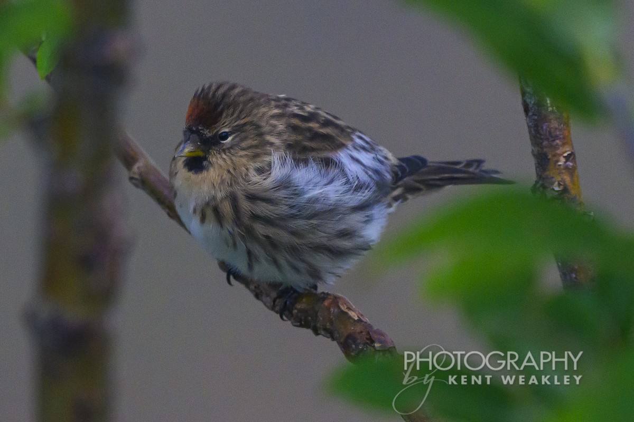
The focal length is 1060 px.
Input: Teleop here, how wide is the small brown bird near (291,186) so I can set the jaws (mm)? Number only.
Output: 59
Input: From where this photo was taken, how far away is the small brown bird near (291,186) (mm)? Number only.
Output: 337
